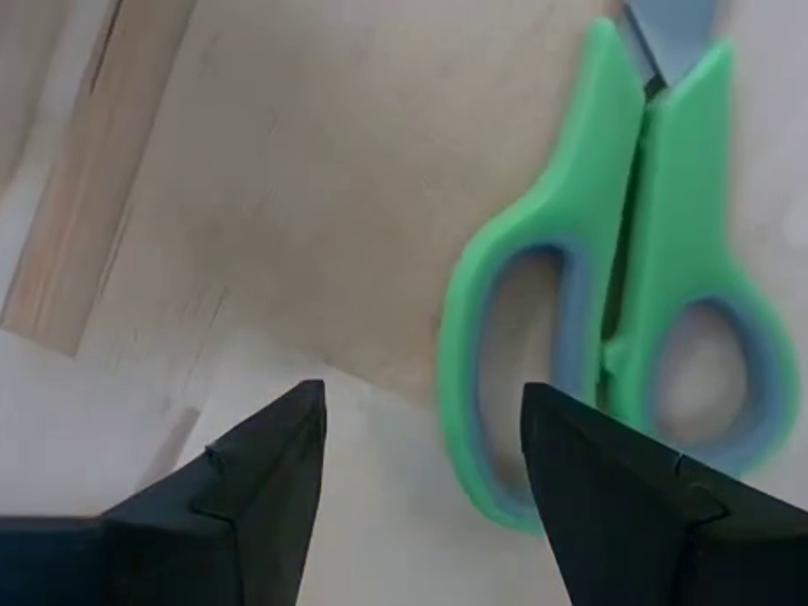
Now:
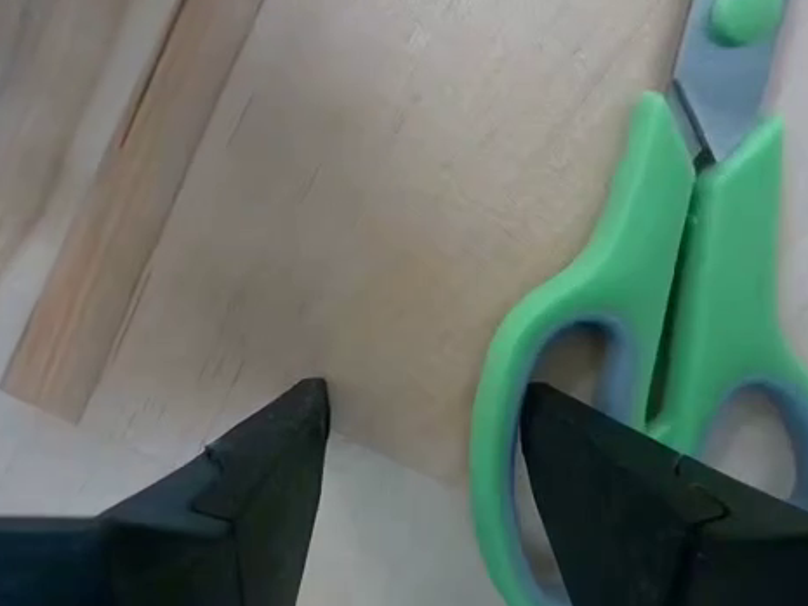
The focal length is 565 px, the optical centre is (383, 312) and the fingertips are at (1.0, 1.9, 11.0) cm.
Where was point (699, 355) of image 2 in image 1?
[649, 272]
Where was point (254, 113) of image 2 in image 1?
[219, 49]
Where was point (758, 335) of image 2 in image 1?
[710, 255]
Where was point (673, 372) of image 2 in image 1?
[628, 289]
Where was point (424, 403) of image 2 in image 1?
[392, 322]
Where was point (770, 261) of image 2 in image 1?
[717, 181]
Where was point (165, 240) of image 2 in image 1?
[142, 178]
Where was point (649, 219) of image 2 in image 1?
[601, 144]
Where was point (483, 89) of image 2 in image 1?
[440, 21]
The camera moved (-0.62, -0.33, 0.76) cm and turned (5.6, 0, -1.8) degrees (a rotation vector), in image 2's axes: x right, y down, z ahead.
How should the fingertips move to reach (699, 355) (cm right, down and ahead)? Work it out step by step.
Same point in image 1: (649, 272)
Lens distortion: small
Corrected for the turn = (649, 272) rotated by (-5.6, 0, 1.8) degrees = (649, 336)
Disparity in x = 649 - 699 = -50 px
Pixels from centre = 649 - 383 = 266 px
Depth = (focal length * move right - pixels from centre * move ahead) / disparity = (565 * (-0.62) - 266 * 0.76) / (-50) = (-350.3 - 202.16) / (-50) = -552.46 / (-50) = 11.0 cm
Right of the camera = (x - centre x) * depth / focal length = (699 - 383) * 11.0 / 565 = 6.2 cm
Down from the camera = (y - centre y) * depth / focal length = (355 - 312) * 11.0 / 565 = 0.8 cm
From the fingertips = (right, down, depth) - fingertips = (6.2, 0.8, 11.0) - (1.0, 1.9, 11.0) = (5.2, -1.1, 0.0) cm
Between the fingers? no
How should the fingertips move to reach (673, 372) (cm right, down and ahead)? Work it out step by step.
Same point in image 1: (628, 289)
Lens distortion: small
Corrected for the turn = (628, 289) rotated by (-5.6, 0, 1.8) degrees = (628, 352)
Disparity in x = 628 - 673 = -45 px
Pixels from centre = 628 - 383 = 245 px
Depth = (focal length * move right - pixels from centre * move ahead) / disparity = (565 * (-0.62) - 245 * 0.76) / (-45) = (-350.3 - 186.2) / (-45) = -536.5 / (-45) = 11.9 cm
Right of the camera = (x - centre x) * depth / focal length = (673 - 383) * 11.9 / 565 = 6.1 cm
Down from the camera = (y - centre y) * depth / focal length = (372 - 312) * 11.9 / 565 = 1.3 cm
From the fingertips = (right, down, depth) - fingertips = (6.1, 1.3, 11.9) - (1.0, 1.9, 11.0) = (5.1, -0.6, 0.9) cm
Between the fingers? no
